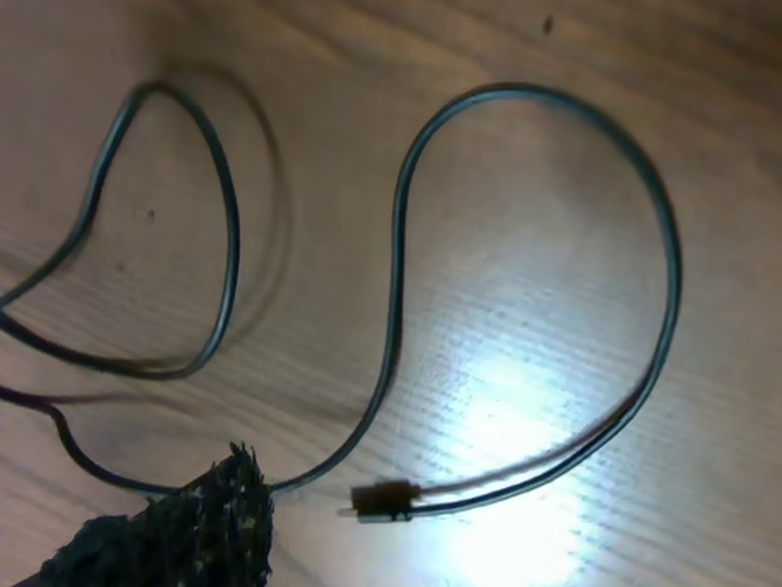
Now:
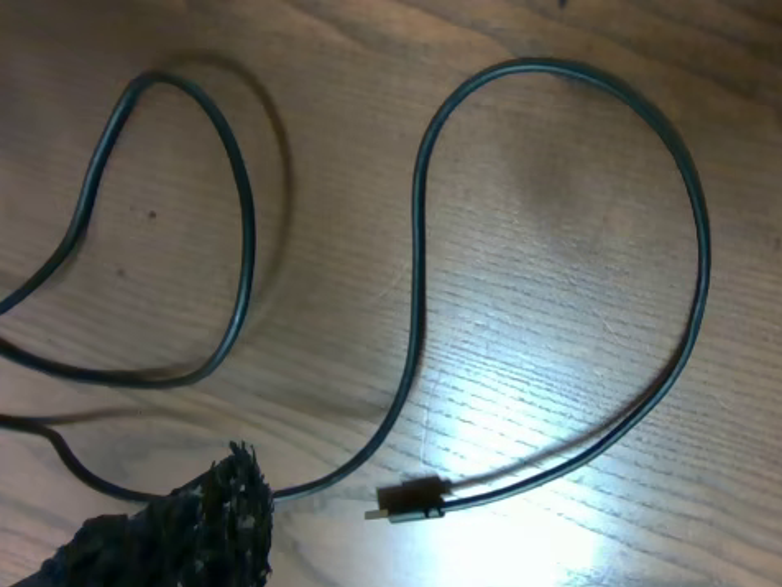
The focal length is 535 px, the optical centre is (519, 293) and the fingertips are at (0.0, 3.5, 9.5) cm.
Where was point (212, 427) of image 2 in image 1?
[201, 418]
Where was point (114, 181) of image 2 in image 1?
[117, 180]
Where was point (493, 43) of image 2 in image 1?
[476, 67]
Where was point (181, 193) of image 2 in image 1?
[178, 195]
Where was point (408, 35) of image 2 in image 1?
[394, 54]
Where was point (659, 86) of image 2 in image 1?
[640, 118]
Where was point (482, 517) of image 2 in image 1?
[449, 524]
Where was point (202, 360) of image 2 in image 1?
[193, 355]
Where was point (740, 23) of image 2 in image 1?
[724, 60]
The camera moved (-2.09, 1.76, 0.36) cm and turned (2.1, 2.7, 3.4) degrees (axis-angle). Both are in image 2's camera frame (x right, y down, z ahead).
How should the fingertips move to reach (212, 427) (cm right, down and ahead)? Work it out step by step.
Match in image 1: (201, 418)
Lens distortion: small
Without the rotation = (201, 418) rotated by (-2.1, -2.7, -3.4) degrees = (171, 463)
Shift in x = 171 − 212 = -41 px
Pixels from centre = 171 − 519 = -348 px
Depth = (focal length × move right − pixels from centre × move ahead) / shift = (535 × (-2.09) − (-348) × 0.36) / (-41) = (-1118.15 − (-125.28)) / (-41) = -992.87 / (-41) = 24.2 cm
Right of the camera ≈ -14.0 cm
Down from the camera ≈ 6.2 cm
Offset = (right, down, depth) − fingertips = (-14.0, 6.2, 24.2) − (0.0, 3.5, 9.5) = (-14.0, 2.7, 14.7) cm
If I closed now, would that point be between the fingertips? no
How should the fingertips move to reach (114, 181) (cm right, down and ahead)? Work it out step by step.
Match in image 1: (117, 180)
Lens distortion: small
Without the rotation = (117, 180) rotated by (-2.1, -2.7, -3.4) degrees = (73, 222)
Shift in x = 73 − 114 = -41 px
Pixels from centre = 73 − 519 = -446 px
Depth = (focal length × move right − pixels from centre × move ahead) / shift = (535 × (-2.09) − (-446) × 0.36) / (-41) = (-1118.15 − (-160.56)) / (-41) = -957.59 / (-41) = 23.4 cm
Right of the camera ≈ -18.0 cm
Down from the camera ≈ -4.9 cm
Offset = (right, down, depth) − fingertips = (-18.0, -4.9, 23.4) − (0.0, 3.5, 9.5) = (-18.0, -8.4, 13.9) cm
If I closed now, would that point be between the fingertips? no
